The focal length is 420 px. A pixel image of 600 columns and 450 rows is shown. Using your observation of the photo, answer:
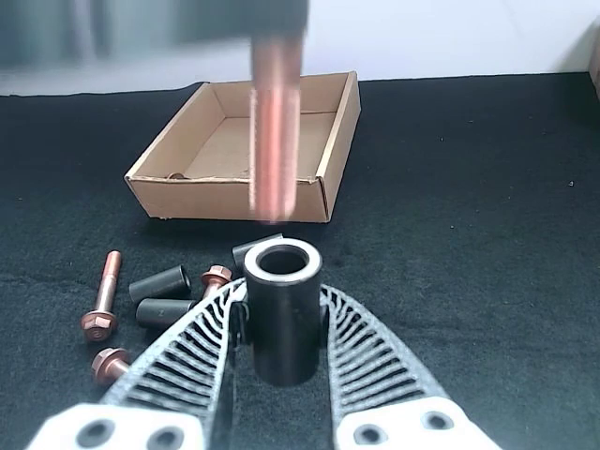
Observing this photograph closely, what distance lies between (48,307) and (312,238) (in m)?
0.179

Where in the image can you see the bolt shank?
[274,131]

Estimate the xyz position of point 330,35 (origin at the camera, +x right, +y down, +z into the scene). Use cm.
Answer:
(1.9, -19.0, 42.4)

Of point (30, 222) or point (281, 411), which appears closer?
point (281, 411)

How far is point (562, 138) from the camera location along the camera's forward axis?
1.047ft

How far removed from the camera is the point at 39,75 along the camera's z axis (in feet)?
1.835

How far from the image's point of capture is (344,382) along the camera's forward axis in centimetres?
8.9

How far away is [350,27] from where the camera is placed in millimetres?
413

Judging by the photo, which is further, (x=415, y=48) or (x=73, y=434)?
(x=415, y=48)

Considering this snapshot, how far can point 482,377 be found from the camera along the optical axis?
7.86 inches

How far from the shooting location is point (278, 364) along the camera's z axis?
0.380ft

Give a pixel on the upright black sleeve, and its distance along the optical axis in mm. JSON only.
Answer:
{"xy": [283, 320], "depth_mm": 106}

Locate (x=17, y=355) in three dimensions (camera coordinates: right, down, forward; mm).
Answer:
(-176, 78, 252)

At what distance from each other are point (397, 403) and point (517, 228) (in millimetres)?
213

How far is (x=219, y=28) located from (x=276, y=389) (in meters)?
0.384

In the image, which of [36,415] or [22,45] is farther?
[22,45]

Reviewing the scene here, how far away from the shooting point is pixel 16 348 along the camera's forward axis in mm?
257

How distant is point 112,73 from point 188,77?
107mm

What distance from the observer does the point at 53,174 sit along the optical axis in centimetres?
40.6
